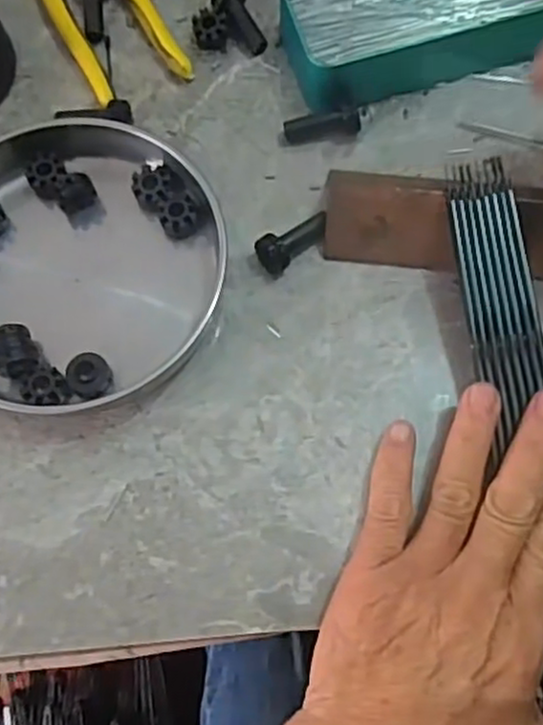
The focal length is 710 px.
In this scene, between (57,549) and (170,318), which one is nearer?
(57,549)

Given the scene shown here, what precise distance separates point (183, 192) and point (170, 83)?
0.252 feet

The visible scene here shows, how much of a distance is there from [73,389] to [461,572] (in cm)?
17.8

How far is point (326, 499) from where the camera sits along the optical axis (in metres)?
0.304

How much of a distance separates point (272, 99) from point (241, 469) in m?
0.194

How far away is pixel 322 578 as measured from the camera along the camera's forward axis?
29.5 cm

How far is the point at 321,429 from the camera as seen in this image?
313 mm

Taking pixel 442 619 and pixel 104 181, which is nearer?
pixel 442 619

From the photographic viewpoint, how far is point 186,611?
0.291m

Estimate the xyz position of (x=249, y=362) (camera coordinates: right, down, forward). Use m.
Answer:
(-0.010, 0.000, 0.324)

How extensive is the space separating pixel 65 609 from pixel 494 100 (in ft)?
1.045

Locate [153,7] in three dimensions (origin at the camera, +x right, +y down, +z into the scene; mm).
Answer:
(-64, -191, 379)

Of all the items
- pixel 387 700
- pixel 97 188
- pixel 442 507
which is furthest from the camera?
pixel 97 188

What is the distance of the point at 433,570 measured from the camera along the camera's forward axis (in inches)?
10.69

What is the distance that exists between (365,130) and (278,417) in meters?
0.156

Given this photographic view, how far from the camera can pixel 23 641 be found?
0.290m

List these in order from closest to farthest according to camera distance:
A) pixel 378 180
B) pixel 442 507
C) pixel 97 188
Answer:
1. pixel 442 507
2. pixel 378 180
3. pixel 97 188

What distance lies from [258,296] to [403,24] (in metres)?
0.164

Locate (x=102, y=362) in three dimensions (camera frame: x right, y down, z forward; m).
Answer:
(-0.075, 0.000, 0.315)

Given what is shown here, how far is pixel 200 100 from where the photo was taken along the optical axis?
1.217ft

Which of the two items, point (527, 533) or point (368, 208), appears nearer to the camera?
point (527, 533)

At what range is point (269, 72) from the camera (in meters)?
0.375

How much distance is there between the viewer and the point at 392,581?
271 millimetres
